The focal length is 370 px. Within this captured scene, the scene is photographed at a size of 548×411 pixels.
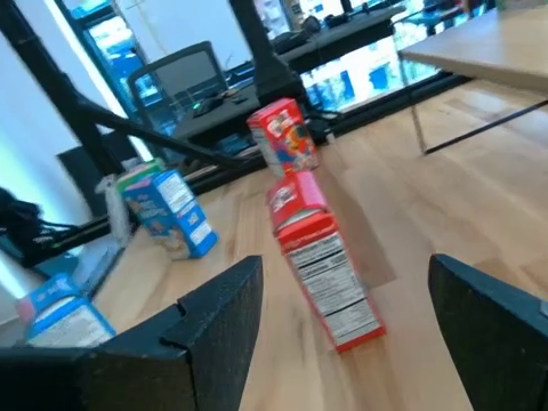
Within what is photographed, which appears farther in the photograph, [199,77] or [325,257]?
[199,77]

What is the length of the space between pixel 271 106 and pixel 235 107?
0.58 m

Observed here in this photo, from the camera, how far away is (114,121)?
0.71 metres

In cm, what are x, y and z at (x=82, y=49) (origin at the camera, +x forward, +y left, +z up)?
(333.0, 161.3, 132.6)

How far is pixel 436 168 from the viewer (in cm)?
46.2

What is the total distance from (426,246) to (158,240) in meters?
0.37

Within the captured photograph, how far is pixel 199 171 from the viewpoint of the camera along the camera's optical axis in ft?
2.81

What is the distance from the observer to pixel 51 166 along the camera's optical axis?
352.4 centimetres

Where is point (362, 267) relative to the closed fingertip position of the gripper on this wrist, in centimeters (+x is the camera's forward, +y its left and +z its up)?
(25.4, -6.6, -4.3)

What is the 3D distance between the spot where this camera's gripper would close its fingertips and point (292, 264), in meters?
0.14

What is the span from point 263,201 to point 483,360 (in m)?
0.54

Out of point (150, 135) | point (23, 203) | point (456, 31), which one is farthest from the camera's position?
point (23, 203)

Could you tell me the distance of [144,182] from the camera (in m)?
0.49

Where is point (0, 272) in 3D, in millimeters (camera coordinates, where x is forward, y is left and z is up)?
(2852, 1935, -477)

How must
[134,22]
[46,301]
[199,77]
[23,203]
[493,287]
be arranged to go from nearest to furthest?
[493,287] → [46,301] → [23,203] → [199,77] → [134,22]

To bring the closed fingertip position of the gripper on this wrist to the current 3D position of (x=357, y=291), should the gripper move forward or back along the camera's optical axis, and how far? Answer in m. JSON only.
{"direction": "forward", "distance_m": 0.152}

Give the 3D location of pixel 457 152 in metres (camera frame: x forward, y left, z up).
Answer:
(0.473, -0.246, 0.071)

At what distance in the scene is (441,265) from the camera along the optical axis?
0.302 ft

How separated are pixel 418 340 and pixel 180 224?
0.34m

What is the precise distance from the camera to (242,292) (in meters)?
0.09

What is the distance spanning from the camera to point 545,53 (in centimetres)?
23.4

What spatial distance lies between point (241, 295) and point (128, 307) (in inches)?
18.32

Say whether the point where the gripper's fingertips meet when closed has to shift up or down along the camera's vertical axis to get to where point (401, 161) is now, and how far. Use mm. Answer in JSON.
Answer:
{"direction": "up", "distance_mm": 83}

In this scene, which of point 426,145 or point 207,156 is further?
point 207,156

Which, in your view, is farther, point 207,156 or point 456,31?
point 207,156

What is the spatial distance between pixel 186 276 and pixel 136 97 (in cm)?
144.5

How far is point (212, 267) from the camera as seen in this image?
1.621ft
